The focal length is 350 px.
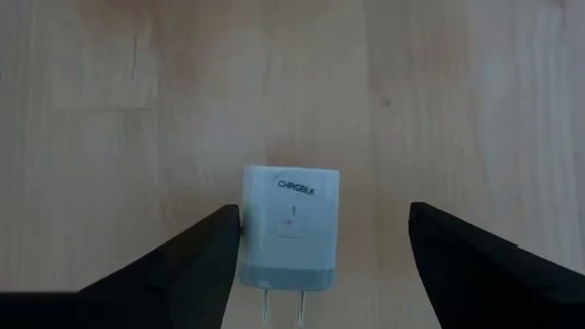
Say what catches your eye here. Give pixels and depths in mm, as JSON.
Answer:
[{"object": "table", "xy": [73, 122], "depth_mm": 138}, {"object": "adapter", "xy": [289, 228], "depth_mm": 107}]

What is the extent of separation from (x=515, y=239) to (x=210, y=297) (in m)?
0.128

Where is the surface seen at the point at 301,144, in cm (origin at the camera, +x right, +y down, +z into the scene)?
(0.4, -0.8, 14.1)

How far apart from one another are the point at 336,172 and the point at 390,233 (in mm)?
46

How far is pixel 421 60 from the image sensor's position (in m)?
0.143

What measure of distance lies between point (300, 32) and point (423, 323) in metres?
0.128

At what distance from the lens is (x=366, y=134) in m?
0.141

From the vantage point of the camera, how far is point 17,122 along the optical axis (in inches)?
5.42

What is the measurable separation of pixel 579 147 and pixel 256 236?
13.9 centimetres

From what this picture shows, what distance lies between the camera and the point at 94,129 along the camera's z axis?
5.46 inches

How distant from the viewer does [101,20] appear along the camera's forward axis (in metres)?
0.140

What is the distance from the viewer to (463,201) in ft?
0.465

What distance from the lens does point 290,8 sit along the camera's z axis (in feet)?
0.465

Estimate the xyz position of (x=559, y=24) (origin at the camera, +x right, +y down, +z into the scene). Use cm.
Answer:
(11.5, -6.0, 14.5)

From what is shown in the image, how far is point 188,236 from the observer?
78mm
